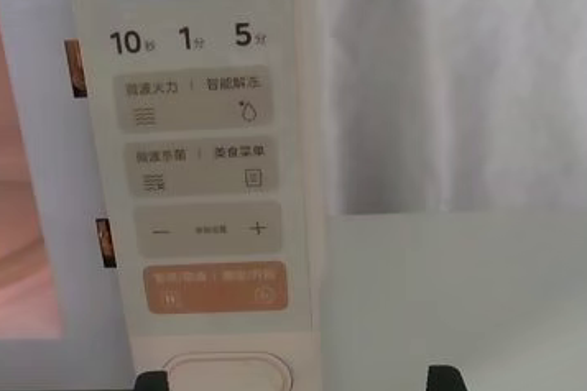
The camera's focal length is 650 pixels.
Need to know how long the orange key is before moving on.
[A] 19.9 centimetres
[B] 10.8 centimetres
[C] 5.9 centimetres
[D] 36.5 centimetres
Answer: [C]
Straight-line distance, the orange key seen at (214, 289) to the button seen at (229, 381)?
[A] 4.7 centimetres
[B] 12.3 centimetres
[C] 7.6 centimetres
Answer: [A]
